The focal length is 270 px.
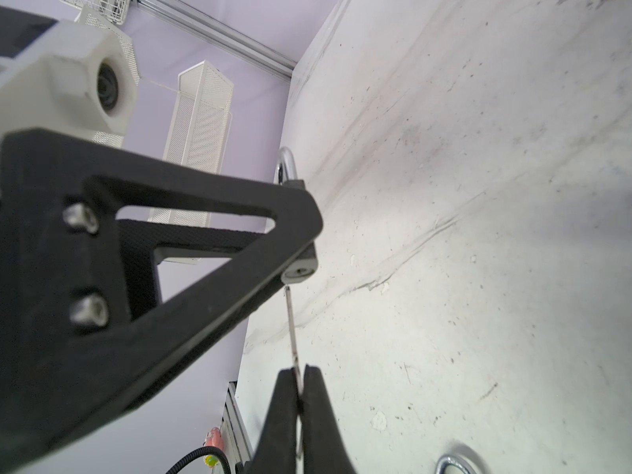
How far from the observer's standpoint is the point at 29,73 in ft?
0.267

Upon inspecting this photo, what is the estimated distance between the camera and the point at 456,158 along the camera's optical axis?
0.634 ft

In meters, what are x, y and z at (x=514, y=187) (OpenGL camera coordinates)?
(0.110, 0.027, -0.157)

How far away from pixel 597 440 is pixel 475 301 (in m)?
0.065

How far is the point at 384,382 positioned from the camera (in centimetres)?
21.2

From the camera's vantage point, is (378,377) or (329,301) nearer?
(378,377)

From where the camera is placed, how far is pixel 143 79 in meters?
0.506

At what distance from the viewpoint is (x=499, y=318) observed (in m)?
0.152

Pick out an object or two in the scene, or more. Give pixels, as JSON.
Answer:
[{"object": "key", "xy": [292, 328]}]

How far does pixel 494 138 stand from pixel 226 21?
0.638 meters

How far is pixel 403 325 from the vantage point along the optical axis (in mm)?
206

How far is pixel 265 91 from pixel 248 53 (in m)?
0.086

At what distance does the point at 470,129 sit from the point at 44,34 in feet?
0.747

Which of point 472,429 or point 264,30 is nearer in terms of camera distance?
point 472,429

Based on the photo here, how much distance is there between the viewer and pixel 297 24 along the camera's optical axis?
55.2cm

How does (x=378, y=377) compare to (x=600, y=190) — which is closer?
(x=600, y=190)

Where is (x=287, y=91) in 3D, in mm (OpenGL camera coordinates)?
(-74, 348, -666)

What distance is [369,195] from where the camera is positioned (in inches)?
10.77
